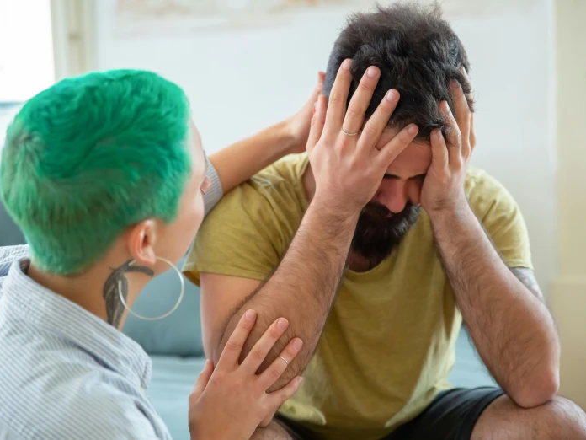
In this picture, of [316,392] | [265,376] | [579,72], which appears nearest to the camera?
[265,376]

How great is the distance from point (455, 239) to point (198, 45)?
156cm

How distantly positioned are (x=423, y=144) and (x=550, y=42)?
1.24 metres

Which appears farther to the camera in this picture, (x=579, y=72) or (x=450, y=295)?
(x=579, y=72)

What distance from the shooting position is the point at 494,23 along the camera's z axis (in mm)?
2264

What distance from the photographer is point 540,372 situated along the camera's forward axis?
48.7 inches

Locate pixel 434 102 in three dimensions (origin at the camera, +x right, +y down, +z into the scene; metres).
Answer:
(0.25, -0.21, 1.20)

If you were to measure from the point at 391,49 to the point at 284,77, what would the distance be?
4.23 feet

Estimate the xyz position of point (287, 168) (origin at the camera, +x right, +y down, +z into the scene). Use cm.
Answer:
(-1, -11, 152)

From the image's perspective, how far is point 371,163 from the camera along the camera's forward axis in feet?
3.98

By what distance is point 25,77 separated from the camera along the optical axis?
2785 mm

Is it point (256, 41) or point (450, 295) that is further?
point (256, 41)

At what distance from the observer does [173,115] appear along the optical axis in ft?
2.96

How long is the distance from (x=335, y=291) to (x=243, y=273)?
0.18 m

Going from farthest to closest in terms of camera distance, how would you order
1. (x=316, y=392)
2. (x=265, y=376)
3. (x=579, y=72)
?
(x=579, y=72), (x=316, y=392), (x=265, y=376)

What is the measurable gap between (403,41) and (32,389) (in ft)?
2.72

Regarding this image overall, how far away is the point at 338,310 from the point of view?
142 centimetres

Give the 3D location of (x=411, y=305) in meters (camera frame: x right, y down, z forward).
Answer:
(0.25, 0.18, 1.44)

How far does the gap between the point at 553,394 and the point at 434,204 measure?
0.41m

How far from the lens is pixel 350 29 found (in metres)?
1.30

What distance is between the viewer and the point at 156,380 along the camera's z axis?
192 cm

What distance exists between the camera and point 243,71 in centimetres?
250

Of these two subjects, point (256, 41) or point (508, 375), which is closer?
point (508, 375)
